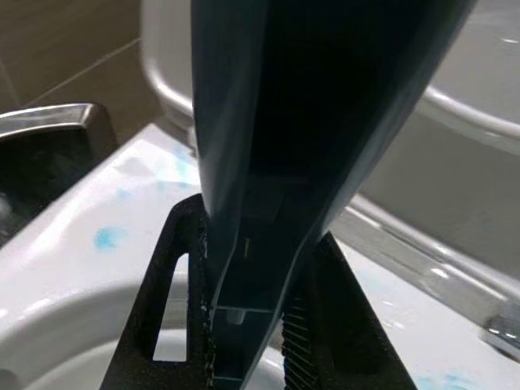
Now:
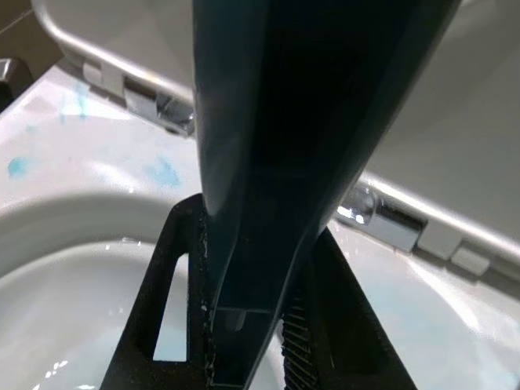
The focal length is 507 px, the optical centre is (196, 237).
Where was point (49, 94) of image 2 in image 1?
[146, 156]
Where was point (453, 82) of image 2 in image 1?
out of view
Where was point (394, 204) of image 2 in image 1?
out of view
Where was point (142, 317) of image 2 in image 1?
on the gripper
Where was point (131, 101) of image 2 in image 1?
hidden
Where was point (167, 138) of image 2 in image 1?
hidden
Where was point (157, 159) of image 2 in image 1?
hidden
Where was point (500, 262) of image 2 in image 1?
out of view
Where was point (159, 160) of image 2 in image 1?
hidden
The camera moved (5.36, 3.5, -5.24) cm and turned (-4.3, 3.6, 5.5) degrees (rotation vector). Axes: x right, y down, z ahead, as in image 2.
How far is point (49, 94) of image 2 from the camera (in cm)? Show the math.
Same point in image 1: (146, 156)
Lens distortion: small
Without the rotation = (146, 156) rotated by (4.3, -3.6, -5.5) degrees = (103, 122)
Disparity in x = 103 - 49 = 54 px
Pixels from centre = 103 - 196 = -93 px
Depth = (focal length * move right - pixels from centre * move ahead) / disparity = (507 * 5.36 - (-93) * (-5.24)) / 54 = (2717.52 - 487.32) / 54 = 2230.2 / 54 = 41.3 cm
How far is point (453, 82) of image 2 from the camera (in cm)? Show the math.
Same point in image 1: out of view, so can't triangulate
Depth by eye ≈ 23.1 cm
